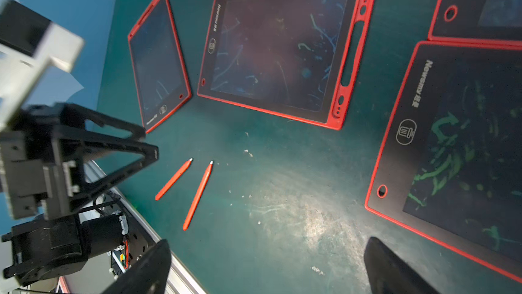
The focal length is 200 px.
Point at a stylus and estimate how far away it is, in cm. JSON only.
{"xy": [209, 169], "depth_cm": 30.0}
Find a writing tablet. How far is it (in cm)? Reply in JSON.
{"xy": [160, 76], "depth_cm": 38.0}
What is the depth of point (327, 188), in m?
0.21
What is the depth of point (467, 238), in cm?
15.4
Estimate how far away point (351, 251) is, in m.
0.20
